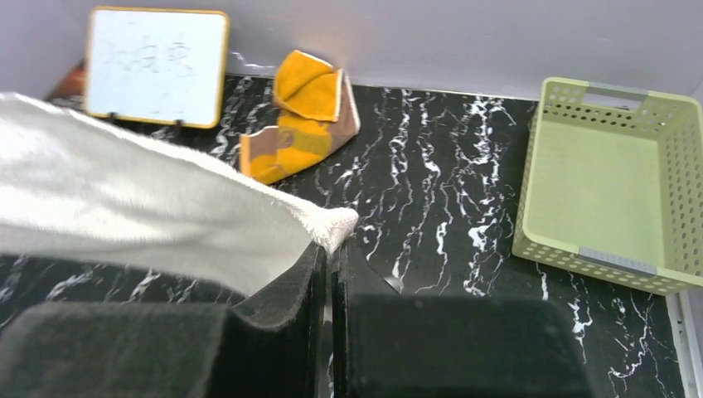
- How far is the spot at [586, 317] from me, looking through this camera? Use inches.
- 17.9 inches
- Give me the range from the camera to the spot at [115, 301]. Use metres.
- 0.531 metres
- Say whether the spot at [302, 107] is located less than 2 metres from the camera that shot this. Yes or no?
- Yes
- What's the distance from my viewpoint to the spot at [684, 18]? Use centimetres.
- 48.7 centimetres
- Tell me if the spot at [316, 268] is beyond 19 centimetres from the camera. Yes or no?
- No
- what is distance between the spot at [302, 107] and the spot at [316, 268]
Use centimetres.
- 59.3 centimetres
